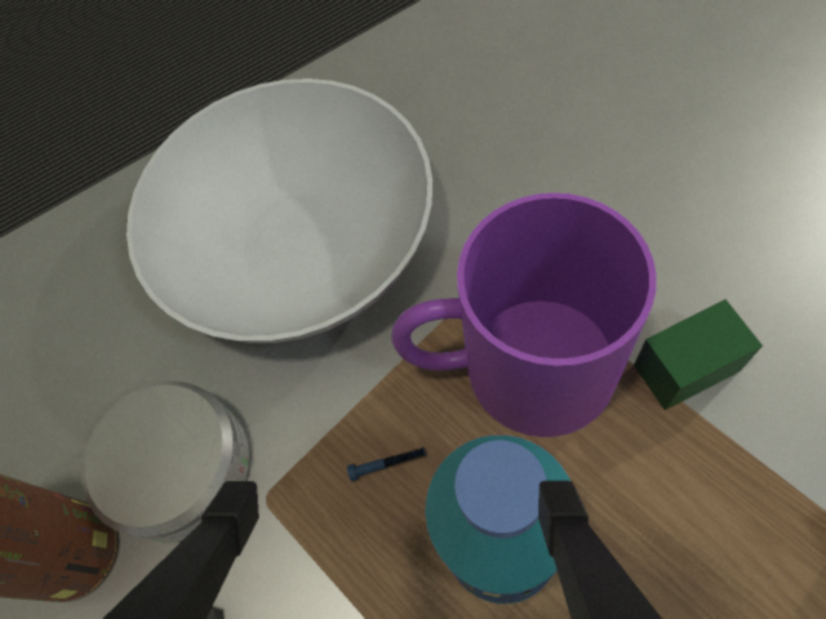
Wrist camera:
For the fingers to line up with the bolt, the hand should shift 1.9 cm to the left.
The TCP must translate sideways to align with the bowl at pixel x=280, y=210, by 9.6 cm to the left.
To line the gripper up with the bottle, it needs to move 2.9 cm to the right.
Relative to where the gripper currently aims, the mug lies 7.5 cm to the right and 0.2 cm up.
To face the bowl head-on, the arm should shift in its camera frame up.
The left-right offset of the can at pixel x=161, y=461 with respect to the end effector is 13.6 cm to the left.
